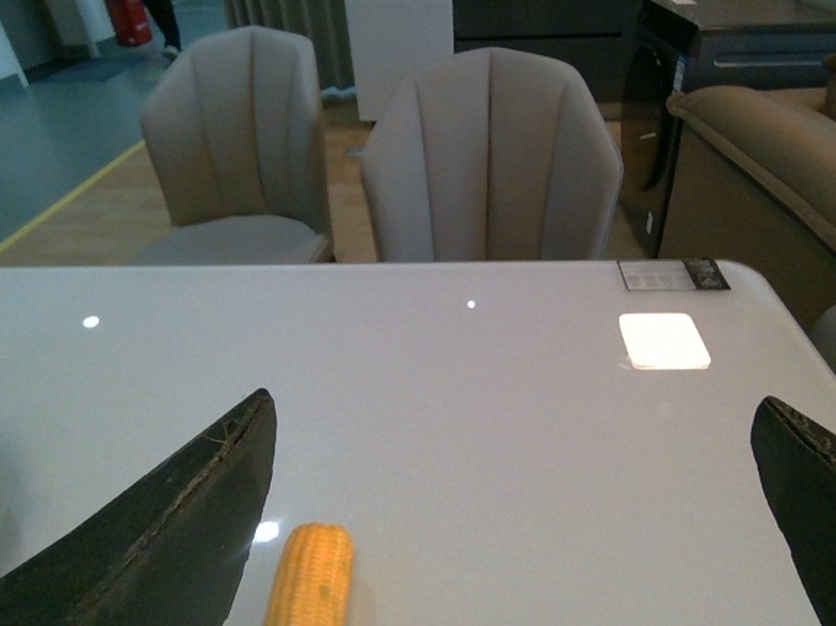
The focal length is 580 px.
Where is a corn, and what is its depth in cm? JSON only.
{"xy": [308, 574], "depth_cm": 38.3}
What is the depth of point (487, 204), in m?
1.067
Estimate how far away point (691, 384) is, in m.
0.629
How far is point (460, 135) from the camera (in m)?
1.019
